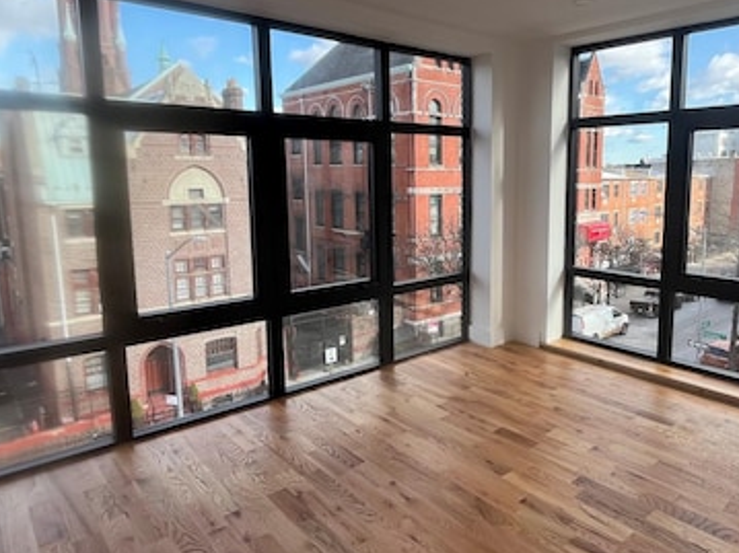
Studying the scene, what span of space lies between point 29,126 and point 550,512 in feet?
10.6

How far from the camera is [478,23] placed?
12.6ft

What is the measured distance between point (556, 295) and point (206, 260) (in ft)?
9.67

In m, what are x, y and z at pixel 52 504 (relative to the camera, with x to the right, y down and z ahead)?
(-1.46, 1.08, 2.88)

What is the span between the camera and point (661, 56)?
362 centimetres

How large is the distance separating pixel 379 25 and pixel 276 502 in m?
3.08

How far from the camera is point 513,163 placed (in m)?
4.62

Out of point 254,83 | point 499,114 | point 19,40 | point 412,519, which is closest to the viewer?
point 412,519

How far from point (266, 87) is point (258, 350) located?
1.79 m

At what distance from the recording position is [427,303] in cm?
468

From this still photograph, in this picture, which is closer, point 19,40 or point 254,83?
point 19,40

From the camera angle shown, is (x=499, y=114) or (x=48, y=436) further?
(x=499, y=114)

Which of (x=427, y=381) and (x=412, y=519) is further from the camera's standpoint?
(x=427, y=381)

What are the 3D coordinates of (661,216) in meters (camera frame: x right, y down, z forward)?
(2.30, -0.47, 3.75)

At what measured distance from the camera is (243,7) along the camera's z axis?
10.8ft

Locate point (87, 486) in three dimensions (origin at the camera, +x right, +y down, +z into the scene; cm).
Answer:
(-137, 105, 301)

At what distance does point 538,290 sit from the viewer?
4640 millimetres

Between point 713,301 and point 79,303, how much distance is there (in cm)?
413

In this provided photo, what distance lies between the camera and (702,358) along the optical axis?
12.0ft

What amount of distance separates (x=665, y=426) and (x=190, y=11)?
3.86 m

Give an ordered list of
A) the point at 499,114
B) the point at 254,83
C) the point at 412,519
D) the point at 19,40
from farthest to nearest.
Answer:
the point at 499,114
the point at 254,83
the point at 19,40
the point at 412,519

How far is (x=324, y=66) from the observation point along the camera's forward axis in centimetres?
384

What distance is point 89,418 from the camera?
3.39 m
